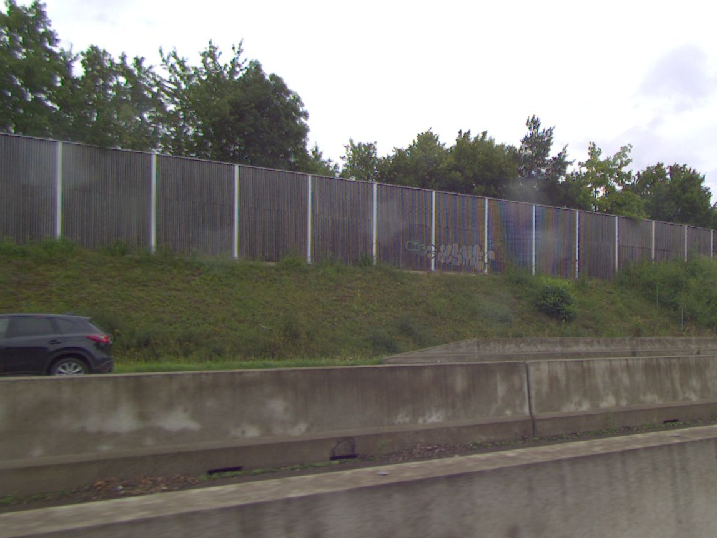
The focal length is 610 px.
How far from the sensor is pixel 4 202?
2957cm

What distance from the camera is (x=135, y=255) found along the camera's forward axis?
30.1 meters

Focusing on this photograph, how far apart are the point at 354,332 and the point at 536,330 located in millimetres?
9653

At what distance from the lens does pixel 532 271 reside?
40.1 m

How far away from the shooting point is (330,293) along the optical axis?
3153cm

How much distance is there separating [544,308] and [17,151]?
27.9 meters

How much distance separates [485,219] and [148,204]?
2026 cm

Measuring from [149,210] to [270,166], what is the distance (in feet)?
21.7

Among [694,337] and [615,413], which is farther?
[694,337]

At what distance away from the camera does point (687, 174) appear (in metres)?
50.2

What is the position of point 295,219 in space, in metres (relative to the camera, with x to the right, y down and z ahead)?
(-3.41, -2.61, 34.85)

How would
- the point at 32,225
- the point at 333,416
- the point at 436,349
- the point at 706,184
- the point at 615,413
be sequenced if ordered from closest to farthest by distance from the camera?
1. the point at 333,416
2. the point at 615,413
3. the point at 436,349
4. the point at 32,225
5. the point at 706,184

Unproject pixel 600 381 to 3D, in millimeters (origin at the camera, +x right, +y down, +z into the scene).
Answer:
(3169, 1408, 7683)

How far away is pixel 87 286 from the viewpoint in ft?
89.4

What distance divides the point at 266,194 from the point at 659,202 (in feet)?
116

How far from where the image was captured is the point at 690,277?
39277 millimetres

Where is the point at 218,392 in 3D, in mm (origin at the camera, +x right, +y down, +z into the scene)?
(-1263, 1095, 5790)

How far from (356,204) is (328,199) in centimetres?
174

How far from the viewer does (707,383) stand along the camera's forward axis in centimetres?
859

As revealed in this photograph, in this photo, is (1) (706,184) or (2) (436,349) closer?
(2) (436,349)

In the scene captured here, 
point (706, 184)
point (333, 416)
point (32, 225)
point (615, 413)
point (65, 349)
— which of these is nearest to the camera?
point (333, 416)

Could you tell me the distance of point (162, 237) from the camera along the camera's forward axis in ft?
105

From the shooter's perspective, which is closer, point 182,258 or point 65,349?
point 65,349
